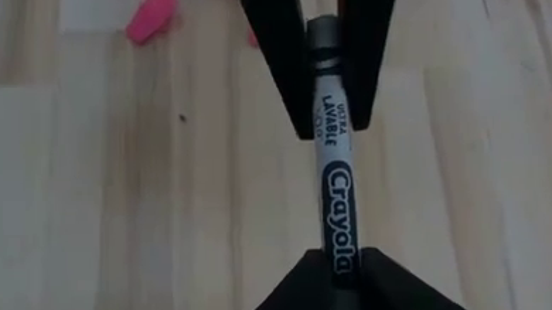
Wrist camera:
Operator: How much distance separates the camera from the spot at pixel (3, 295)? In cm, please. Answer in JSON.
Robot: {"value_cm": 17.2}
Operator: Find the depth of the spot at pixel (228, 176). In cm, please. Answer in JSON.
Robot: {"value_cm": 19.5}
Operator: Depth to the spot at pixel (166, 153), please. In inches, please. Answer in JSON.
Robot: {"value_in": 7.7}
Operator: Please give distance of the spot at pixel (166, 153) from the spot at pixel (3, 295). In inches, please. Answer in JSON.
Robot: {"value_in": 3.1}
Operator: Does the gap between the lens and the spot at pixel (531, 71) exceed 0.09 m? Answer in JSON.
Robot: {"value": true}
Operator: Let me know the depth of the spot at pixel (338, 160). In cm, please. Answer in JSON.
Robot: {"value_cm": 10.5}
